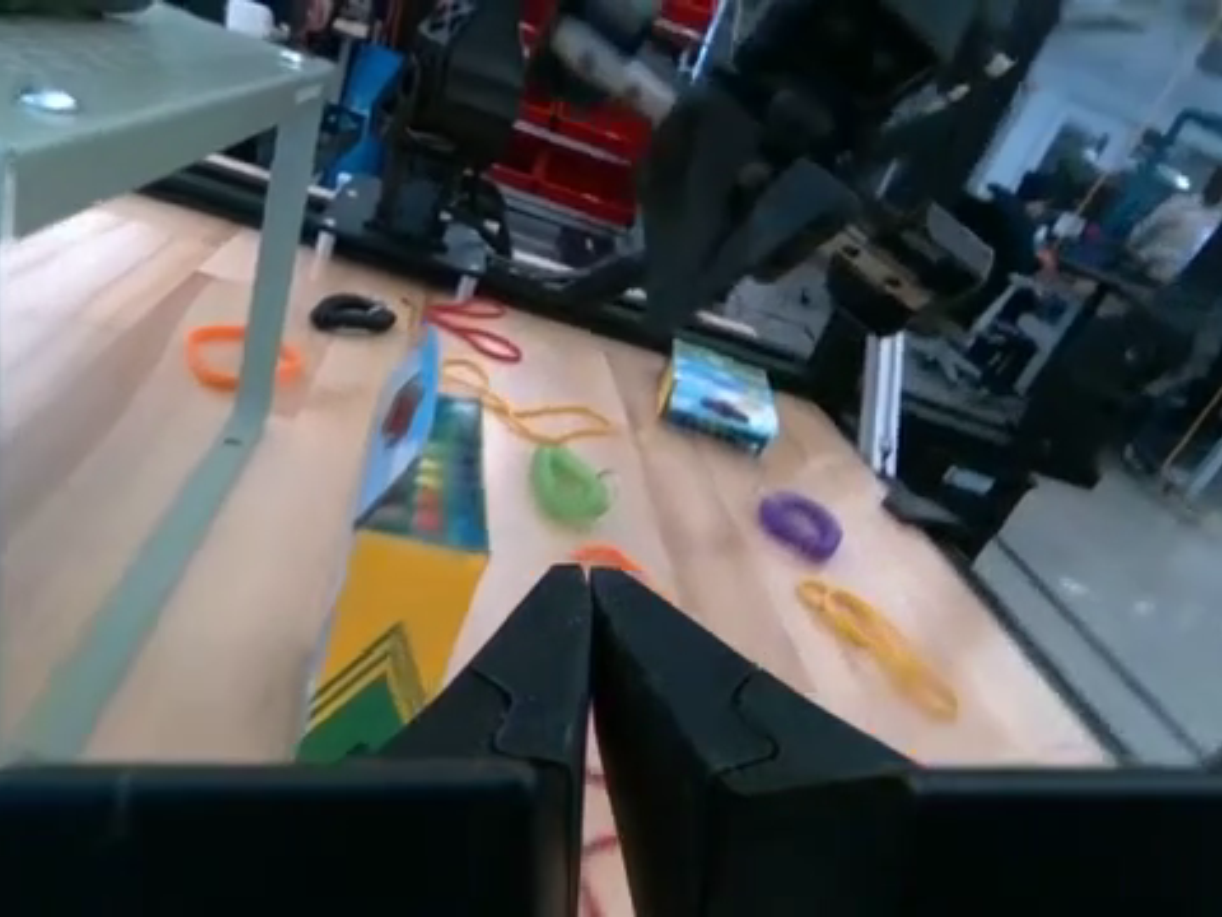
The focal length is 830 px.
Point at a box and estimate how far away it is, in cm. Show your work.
Position in the image: (716, 398)
Edge pixels: (662, 376), (776, 418)
Size in pixels = √((776 - 662)² + (418 - 376)²) = 121 px
Real size ≈ 7.9 cm
Distance from the camera = focal length × real size / size in pixels = 830 × 7.9 / 121 = 54.2 cm
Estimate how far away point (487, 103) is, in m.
0.558
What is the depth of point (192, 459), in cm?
33.3
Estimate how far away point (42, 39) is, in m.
0.172
